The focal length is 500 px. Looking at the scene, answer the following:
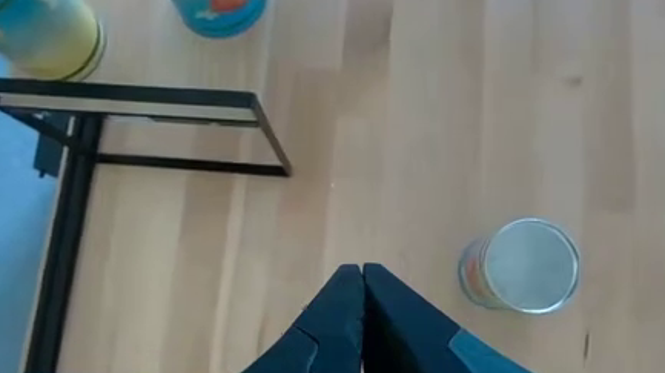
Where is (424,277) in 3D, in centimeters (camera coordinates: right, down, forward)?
(8.4, 8.4, 46.0)

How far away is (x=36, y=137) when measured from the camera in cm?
143.9

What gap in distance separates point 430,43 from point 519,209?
18.7cm

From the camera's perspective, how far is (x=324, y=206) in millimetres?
479

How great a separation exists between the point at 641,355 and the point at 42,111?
0.527m

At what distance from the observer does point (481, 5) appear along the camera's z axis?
0.518m

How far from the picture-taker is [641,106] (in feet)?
1.597

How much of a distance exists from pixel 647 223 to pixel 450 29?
26.0cm

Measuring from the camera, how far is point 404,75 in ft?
1.655

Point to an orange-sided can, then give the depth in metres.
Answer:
(522, 263), 0.365 metres

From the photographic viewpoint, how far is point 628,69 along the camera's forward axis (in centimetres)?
49.5

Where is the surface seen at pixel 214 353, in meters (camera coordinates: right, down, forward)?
(-0.110, 0.155, 0.452)

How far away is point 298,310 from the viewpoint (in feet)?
1.503

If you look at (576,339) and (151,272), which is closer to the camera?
(576,339)

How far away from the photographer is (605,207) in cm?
46.6

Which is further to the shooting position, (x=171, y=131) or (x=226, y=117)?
(x=171, y=131)

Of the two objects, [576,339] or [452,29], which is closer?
[576,339]

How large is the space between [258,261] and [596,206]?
0.318 metres
